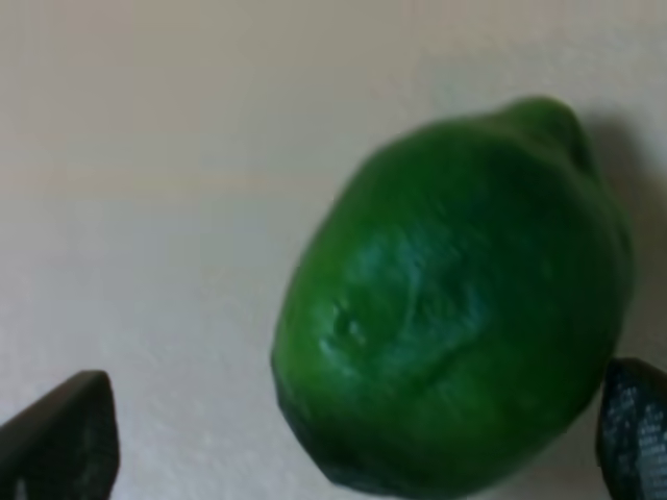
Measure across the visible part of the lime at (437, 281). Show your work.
Real span ≈ 6.3 cm
Edge pixels: (377, 153), (524, 464)
Span in the image = sqrt((524 - 377)^2 + (464 - 153)^2) = 344 px
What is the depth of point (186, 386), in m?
0.202
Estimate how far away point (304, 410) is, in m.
0.121
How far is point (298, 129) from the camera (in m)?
0.169
